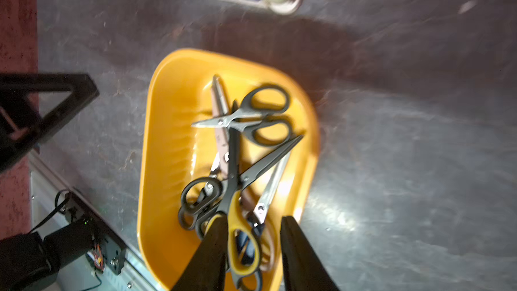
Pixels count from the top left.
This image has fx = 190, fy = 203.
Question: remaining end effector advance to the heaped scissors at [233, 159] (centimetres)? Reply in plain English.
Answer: The fingertips would come level with the heaped scissors at [233, 159] after a forward move of 11.7 cm.

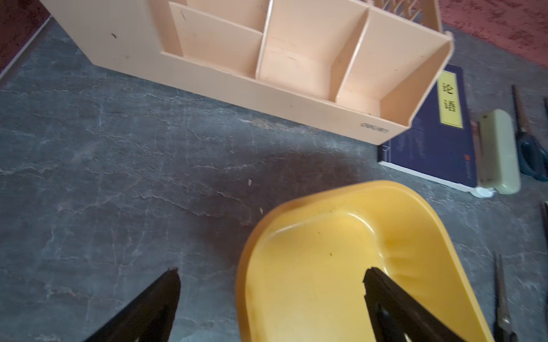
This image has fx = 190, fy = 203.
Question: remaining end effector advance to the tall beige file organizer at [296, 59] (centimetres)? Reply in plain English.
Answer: The fingertips would come level with the tall beige file organizer at [296, 59] after a forward move of 17.7 cm.

